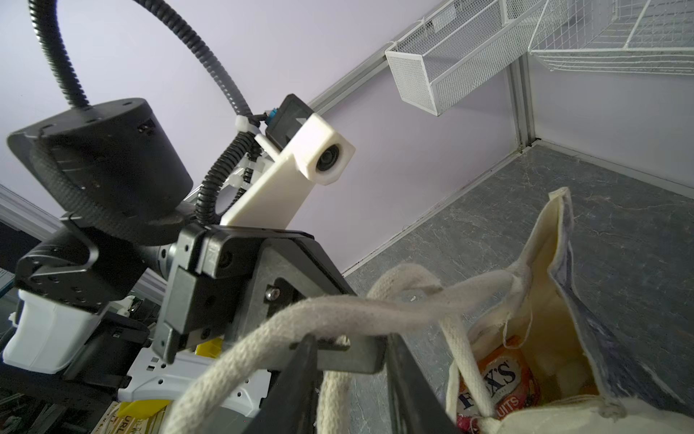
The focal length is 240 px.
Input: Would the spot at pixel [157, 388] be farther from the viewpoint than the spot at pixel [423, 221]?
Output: no
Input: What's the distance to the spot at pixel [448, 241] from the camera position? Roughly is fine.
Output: approximately 59cm
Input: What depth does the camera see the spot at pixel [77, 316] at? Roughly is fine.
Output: approximately 19cm
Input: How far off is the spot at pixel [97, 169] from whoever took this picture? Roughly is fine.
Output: approximately 13cm
